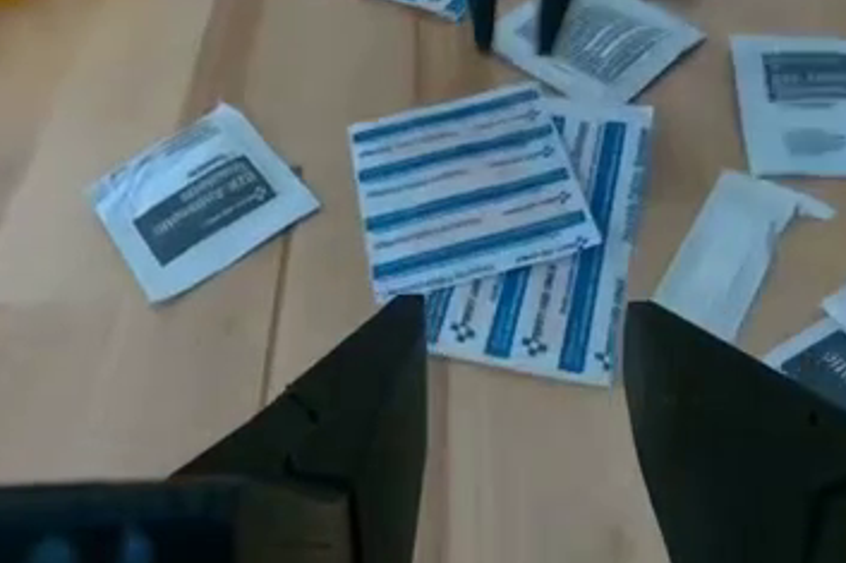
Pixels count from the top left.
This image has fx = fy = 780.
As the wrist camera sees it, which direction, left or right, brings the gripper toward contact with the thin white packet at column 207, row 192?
Left.

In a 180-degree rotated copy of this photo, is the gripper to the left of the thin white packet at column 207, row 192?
Yes.

